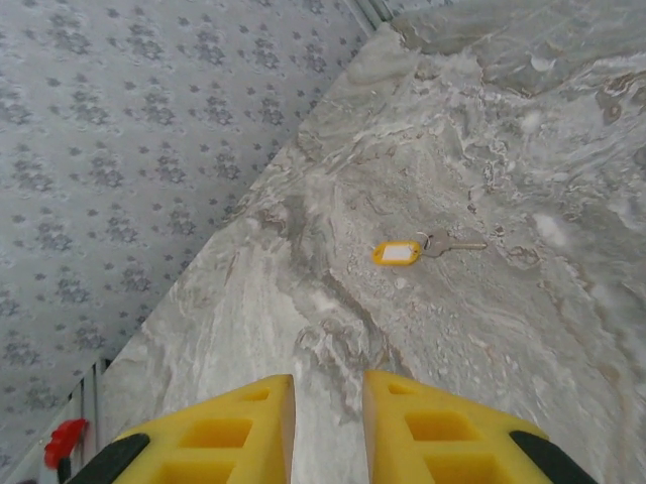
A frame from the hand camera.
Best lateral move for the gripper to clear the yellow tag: left.
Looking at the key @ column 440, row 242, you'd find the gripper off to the left in this shot.
